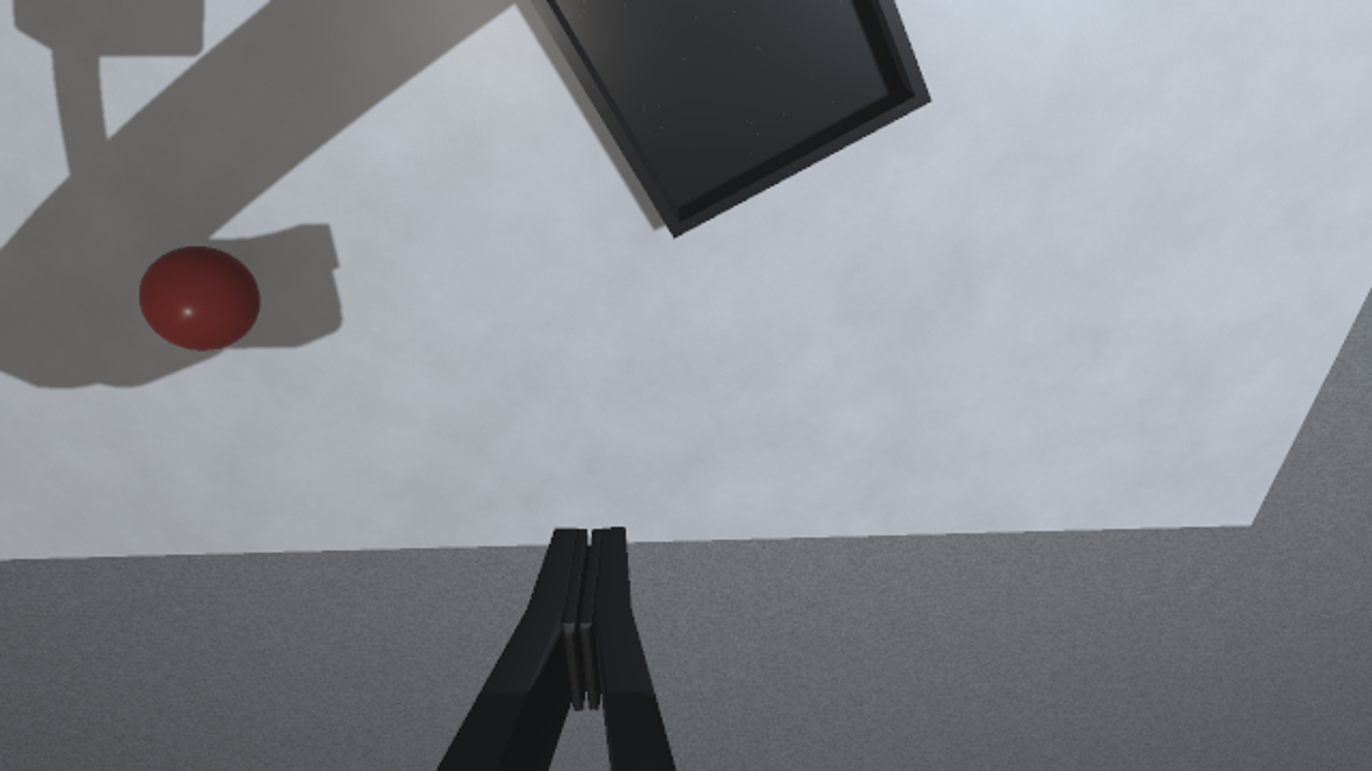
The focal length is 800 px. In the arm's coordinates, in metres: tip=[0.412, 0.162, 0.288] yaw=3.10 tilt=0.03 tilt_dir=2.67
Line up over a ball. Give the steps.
Ball: at (200, 298)
Spot straight below the gripper: (634, 115)
Gap right in the picture ≈ -0.225 m
Gap up in the picture ≈ -0.078 m
Picture right, in the arm's axes = (cos(yaw), sin(yaw)) = (cos(3.10), sin(3.10)) = (-0.999, 0.042)
Picture up, in the arm's axes = (-sin(yaw), cos(yaw)) = (-0.042, -0.999)
Move = gap right × picture right + gap up × picture up = -0.225 × (-0.999, 0.042) + (-0.078) × (-0.042, -0.999) = (0.228, 0.068) m
Target = tip + move = (0.412, 0.162) + (0.228, 0.068) = (0.640, 0.230) m
Distance to move = √(0.228² + 0.068²) = 0.238 m
Lined up before moving (within 0.02 m)? 0.238 ≥ 0.02, so no
